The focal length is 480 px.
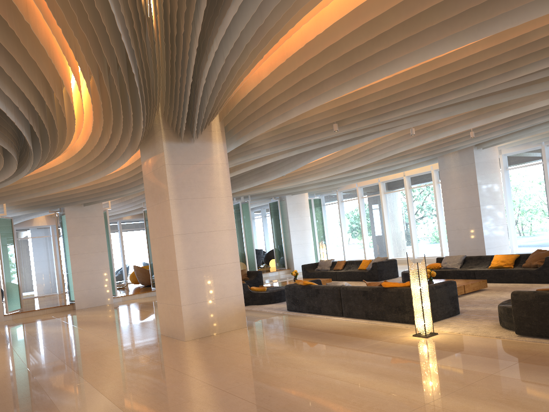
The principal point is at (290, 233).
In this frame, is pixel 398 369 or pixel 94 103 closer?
pixel 398 369

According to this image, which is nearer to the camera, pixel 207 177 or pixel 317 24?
pixel 317 24

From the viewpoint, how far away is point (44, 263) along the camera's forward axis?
22.6 meters

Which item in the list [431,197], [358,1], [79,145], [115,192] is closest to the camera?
[358,1]

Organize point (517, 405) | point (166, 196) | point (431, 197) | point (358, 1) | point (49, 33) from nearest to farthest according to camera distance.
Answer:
1. point (517, 405)
2. point (358, 1)
3. point (49, 33)
4. point (166, 196)
5. point (431, 197)

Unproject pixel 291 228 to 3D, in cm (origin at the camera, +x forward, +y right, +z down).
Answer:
(2155, 4, -24)

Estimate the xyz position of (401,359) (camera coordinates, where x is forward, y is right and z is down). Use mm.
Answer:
(5674, 1323, 1499)

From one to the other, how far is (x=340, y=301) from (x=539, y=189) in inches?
374

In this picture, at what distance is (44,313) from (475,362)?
48.8 ft

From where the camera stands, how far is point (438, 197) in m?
17.9

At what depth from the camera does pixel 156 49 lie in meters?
6.85

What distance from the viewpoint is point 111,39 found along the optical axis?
448 centimetres

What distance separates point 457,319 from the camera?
7471mm

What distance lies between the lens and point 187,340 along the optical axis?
27.4 feet

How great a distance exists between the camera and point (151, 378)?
6120 millimetres

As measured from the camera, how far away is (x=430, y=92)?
7724mm

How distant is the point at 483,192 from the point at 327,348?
9207 mm

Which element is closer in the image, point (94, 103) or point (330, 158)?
point (94, 103)

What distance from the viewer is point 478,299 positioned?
9.04 metres

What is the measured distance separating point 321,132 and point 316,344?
14.6 feet

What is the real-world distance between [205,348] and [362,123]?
490 cm

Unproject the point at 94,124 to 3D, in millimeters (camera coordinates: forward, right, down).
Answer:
(9171, -3787, -2096)

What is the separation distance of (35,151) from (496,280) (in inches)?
403
